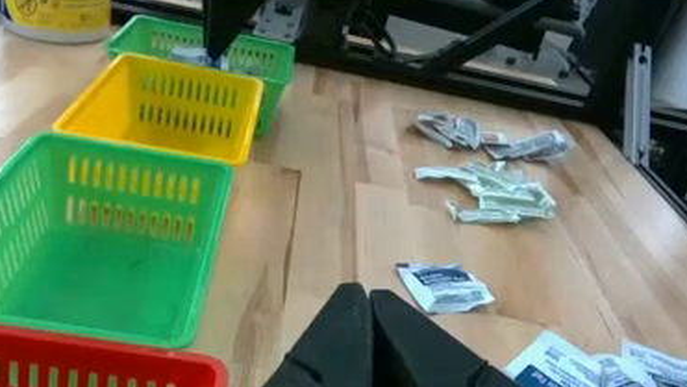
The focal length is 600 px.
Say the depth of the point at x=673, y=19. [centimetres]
80.3 cm

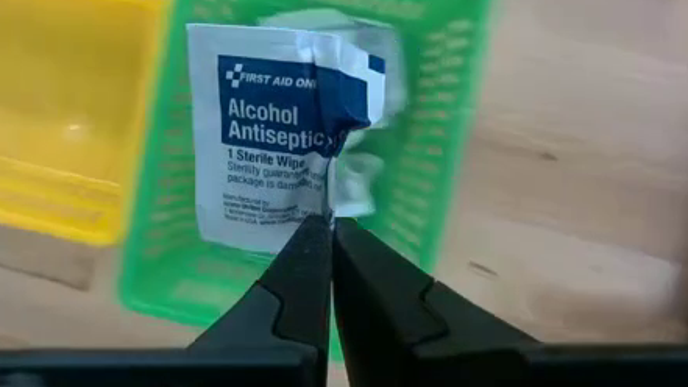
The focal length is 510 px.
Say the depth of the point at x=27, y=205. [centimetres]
19.4 cm

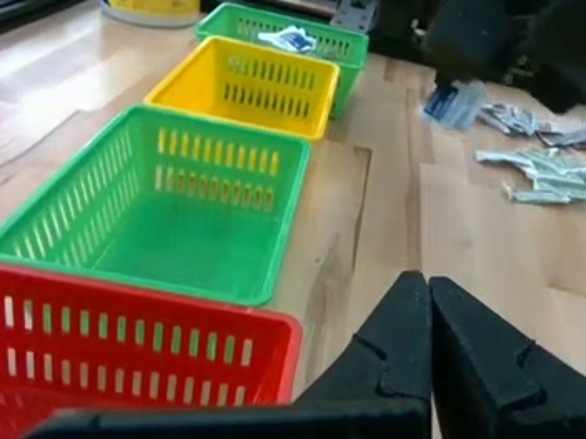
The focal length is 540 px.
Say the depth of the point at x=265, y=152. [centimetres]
36.7 cm

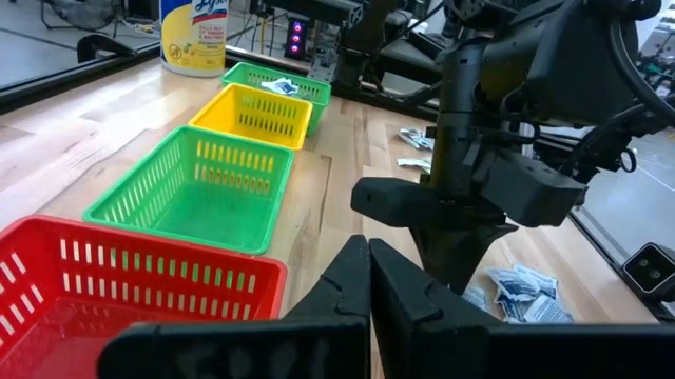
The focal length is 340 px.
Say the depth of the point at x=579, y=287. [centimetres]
40.2 cm

